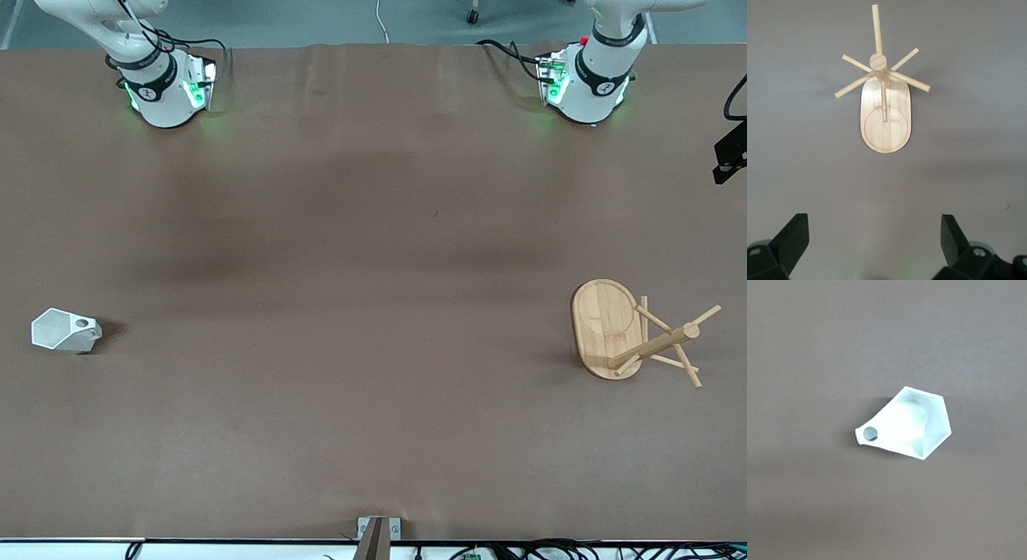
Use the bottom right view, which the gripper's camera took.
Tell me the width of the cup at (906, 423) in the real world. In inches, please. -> About 3.8 in
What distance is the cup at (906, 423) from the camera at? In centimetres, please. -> About 54.6 cm
